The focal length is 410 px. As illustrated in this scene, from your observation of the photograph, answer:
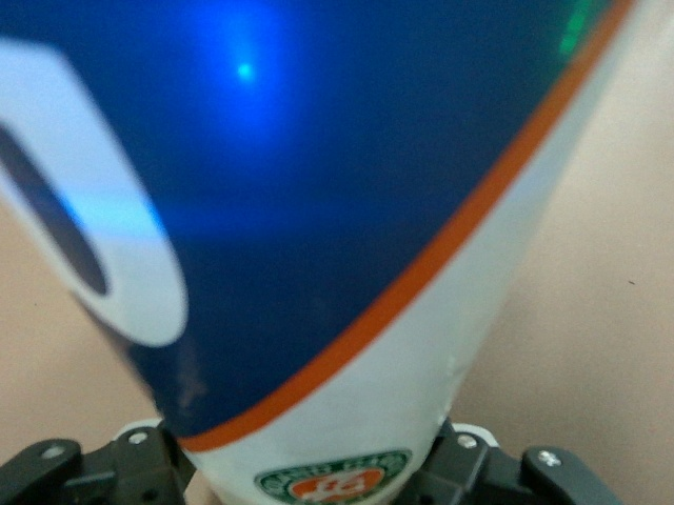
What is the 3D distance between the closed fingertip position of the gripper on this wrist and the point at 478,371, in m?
0.103

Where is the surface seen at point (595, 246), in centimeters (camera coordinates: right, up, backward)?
(18.4, 0.7, -29.2)

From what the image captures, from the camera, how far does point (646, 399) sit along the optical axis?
21.5 cm

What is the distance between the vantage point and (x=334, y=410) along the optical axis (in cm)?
6.2

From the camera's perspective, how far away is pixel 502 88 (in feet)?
0.193

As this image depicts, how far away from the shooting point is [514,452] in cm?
19.3

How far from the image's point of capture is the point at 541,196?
0.327 metres

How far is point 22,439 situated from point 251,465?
188 mm

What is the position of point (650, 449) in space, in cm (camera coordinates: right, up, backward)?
(15.1, -9.4, -19.7)

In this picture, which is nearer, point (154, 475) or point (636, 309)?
point (154, 475)

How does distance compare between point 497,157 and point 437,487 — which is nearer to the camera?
point 497,157

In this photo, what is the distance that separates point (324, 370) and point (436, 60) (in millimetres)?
45

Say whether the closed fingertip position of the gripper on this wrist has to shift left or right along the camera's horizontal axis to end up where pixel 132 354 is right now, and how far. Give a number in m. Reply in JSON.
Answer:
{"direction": "left", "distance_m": 0.020}

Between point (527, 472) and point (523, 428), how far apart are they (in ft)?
0.368

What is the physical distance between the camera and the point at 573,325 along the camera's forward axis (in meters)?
0.245

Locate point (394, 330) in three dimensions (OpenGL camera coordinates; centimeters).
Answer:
(0.8, -1.1, -6.1)

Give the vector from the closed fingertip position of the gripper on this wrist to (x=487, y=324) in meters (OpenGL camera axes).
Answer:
(0.096, 0.023, -0.074)

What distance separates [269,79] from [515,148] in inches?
3.60

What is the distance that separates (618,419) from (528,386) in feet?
0.148

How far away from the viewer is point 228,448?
0.219 feet

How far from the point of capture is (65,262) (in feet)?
0.186

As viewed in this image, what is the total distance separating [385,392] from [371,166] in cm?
3.5

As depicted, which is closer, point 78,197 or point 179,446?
point 78,197

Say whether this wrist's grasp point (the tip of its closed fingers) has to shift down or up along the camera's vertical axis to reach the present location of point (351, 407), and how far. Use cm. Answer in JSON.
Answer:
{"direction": "up", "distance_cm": 3.9}

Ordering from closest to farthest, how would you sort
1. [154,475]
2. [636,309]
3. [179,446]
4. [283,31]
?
1. [283,31]
2. [154,475]
3. [179,446]
4. [636,309]

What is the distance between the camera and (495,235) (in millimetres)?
149

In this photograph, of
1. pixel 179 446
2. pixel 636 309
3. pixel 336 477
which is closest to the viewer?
pixel 336 477
